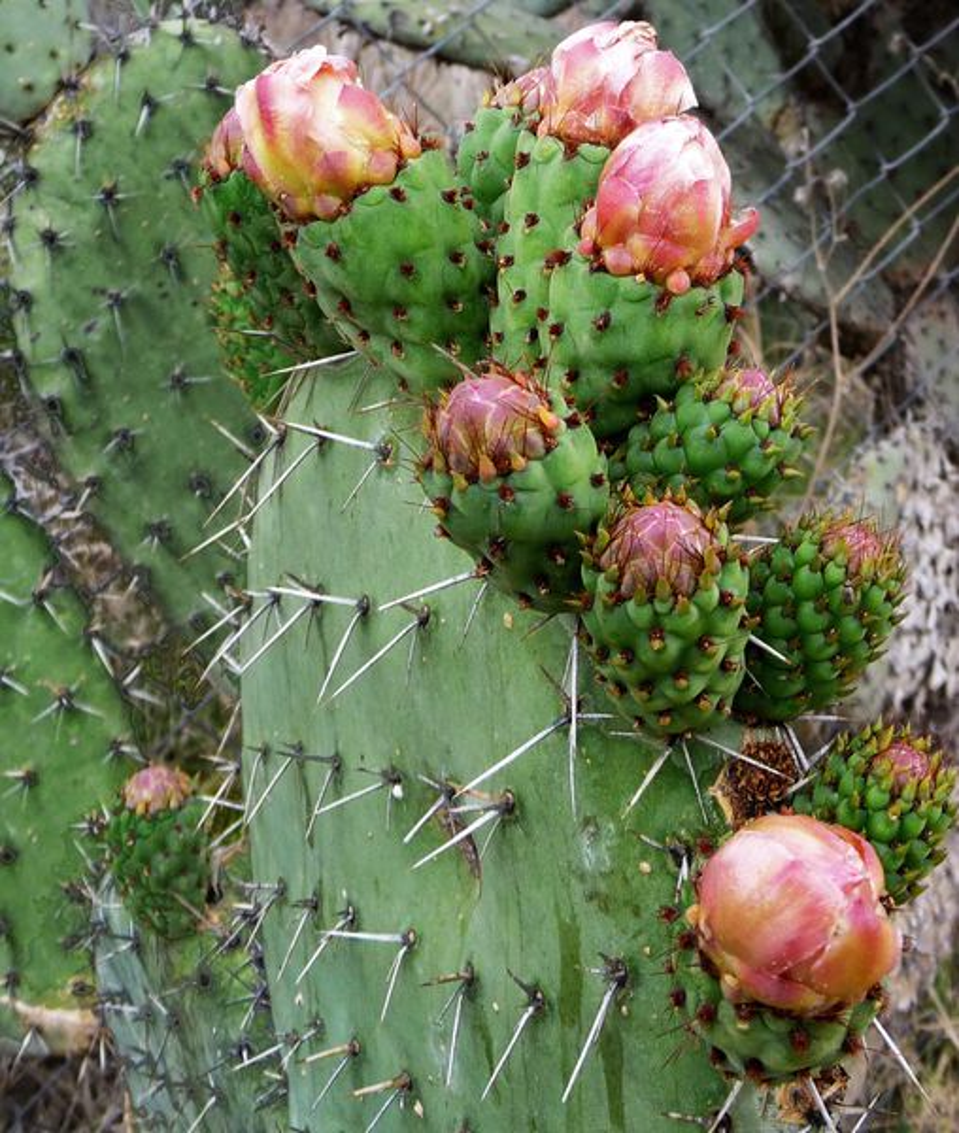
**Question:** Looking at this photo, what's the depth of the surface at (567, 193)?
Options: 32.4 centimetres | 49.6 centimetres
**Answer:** 49.6 centimetres

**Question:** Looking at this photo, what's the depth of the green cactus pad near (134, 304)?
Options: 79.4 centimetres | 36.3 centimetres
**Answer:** 79.4 centimetres

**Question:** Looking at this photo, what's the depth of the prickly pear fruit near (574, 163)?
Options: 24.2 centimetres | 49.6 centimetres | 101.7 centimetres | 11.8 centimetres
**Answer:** 49.6 centimetres

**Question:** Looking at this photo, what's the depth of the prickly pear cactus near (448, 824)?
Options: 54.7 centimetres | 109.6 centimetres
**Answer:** 54.7 centimetres

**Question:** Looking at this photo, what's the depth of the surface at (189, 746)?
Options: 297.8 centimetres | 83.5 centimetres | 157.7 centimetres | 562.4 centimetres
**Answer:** 83.5 centimetres

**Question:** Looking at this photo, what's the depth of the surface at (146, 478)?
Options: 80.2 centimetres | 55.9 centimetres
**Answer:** 80.2 centimetres

